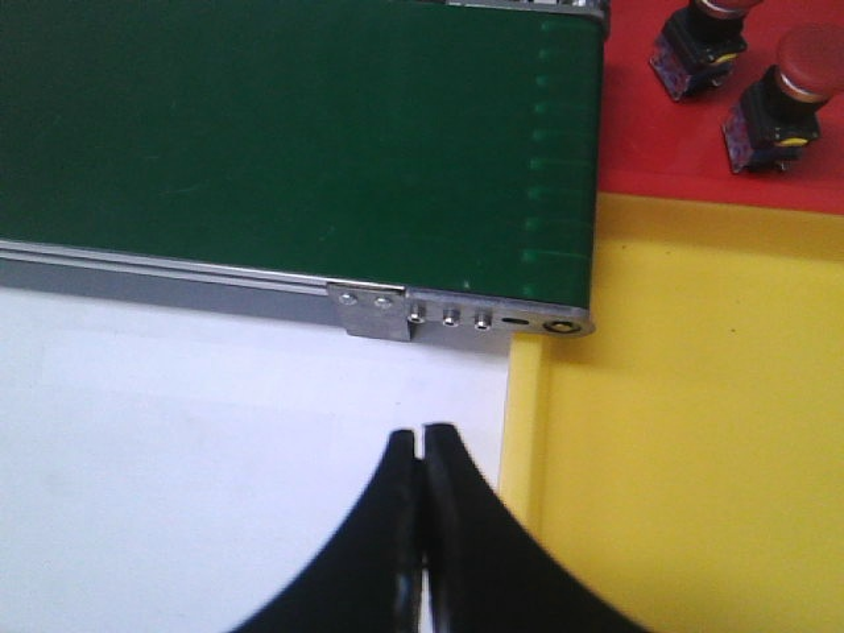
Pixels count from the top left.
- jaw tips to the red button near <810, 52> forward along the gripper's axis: 22 cm
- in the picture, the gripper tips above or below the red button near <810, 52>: Below
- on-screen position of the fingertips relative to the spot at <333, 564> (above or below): Above
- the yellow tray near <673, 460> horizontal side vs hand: Right
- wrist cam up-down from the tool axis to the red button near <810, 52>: Up 7 cm
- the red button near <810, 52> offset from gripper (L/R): Right 17 cm
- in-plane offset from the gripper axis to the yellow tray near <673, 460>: Right 12 cm, then down 11 cm
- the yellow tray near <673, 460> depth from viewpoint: 31 cm
